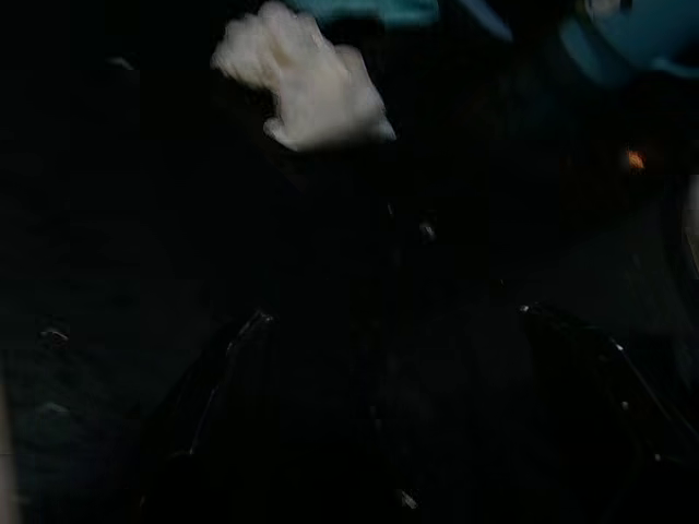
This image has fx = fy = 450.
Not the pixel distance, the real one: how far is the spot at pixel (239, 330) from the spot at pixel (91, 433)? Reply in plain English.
The estimated distance from the spot at pixel (91, 433) to the spot at pixel (239, 330) is 6.1 centimeters.
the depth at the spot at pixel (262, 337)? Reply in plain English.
The picture puts the spot at pixel (262, 337) at a depth of 9.9 centimeters.
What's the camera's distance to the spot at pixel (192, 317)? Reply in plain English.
Along the camera's viewing axis, the spot at pixel (192, 317) is 13.7 centimeters out.
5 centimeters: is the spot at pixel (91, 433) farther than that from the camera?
Yes
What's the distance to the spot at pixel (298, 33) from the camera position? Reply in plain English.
The spot at pixel (298, 33) has a depth from the camera of 19.9 centimeters.
